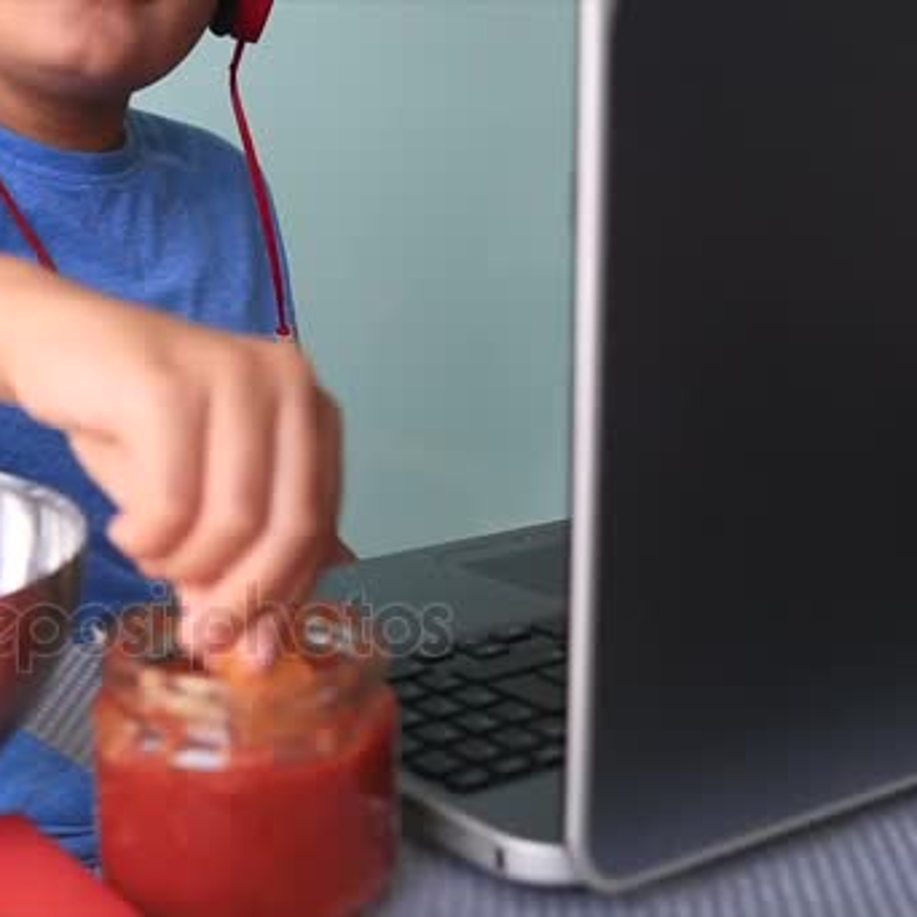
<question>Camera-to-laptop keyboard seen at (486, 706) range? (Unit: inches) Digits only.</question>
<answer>32.0</answer>
